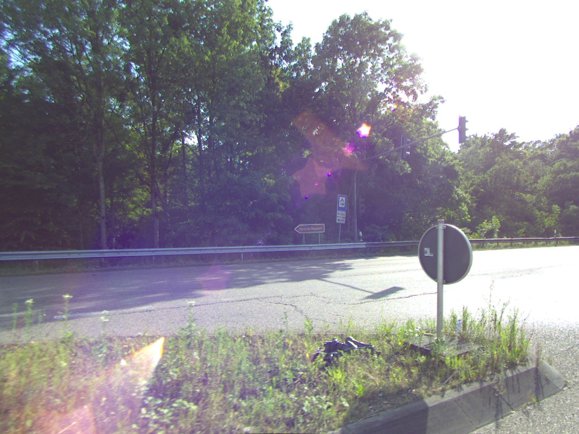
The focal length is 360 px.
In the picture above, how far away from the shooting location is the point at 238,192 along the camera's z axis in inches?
756

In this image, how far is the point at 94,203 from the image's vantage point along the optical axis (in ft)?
66.3

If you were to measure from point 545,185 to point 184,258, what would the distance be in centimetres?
5016

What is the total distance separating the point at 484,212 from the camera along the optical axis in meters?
39.1

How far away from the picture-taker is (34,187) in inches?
632

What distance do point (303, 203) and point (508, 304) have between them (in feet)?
53.9

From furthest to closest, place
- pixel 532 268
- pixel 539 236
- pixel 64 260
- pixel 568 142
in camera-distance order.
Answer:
1. pixel 568 142
2. pixel 539 236
3. pixel 64 260
4. pixel 532 268

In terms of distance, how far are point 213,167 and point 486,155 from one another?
55.4 meters

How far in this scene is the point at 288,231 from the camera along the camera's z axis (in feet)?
70.8

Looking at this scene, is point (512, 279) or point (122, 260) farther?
point (122, 260)

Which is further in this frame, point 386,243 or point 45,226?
point 386,243

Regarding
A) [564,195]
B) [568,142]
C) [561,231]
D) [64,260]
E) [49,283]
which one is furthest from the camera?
[568,142]

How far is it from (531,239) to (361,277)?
92.8 ft

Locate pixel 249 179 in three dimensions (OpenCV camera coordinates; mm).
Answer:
(-2016, -1826, 18102)

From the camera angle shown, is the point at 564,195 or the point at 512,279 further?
the point at 564,195

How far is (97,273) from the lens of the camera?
36.7 feet

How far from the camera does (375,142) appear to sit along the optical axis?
23584 millimetres

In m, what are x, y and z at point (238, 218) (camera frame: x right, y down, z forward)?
(-3.05, 0.08, 21.24)

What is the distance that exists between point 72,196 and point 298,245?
35.1ft

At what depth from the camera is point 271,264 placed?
13993 millimetres

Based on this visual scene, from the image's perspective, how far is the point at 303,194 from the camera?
2255 centimetres

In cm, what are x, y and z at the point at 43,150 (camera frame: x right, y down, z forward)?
(-1181, -307, 1682)

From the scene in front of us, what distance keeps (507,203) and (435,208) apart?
13.3 m
